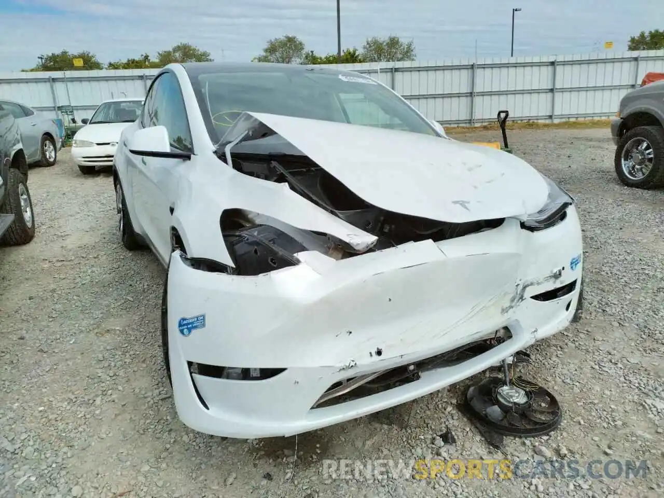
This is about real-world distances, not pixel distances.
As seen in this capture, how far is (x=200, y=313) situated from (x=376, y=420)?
3.31ft

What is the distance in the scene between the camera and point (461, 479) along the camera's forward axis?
190cm

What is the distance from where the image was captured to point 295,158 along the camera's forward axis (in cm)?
231

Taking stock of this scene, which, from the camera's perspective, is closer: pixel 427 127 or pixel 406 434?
pixel 406 434

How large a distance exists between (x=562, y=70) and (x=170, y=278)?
19.2 m

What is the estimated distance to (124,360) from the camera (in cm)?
279

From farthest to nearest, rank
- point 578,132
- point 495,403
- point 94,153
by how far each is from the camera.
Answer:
point 578,132 > point 94,153 > point 495,403

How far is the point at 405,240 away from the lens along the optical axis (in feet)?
6.87

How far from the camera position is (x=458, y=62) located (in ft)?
57.6

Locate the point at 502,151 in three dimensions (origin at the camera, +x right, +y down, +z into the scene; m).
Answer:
(0.91, -0.52, 2.65)

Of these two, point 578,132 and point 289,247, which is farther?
point 578,132

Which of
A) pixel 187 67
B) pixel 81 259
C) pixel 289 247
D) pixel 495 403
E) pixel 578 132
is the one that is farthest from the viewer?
pixel 578 132

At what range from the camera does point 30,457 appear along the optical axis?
2.06m

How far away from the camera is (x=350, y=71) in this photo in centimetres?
362

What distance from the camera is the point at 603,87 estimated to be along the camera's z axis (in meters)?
17.8

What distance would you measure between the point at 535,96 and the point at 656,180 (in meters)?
13.1

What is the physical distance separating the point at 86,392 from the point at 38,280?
2.00 m

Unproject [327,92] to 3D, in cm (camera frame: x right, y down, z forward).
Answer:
(-3, -101, 320)

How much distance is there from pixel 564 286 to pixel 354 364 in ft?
3.62

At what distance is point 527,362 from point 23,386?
264cm

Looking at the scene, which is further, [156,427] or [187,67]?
[187,67]

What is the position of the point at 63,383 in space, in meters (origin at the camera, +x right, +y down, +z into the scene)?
(-1.41, 0.71, 2.59)

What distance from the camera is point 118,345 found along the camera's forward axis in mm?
2963
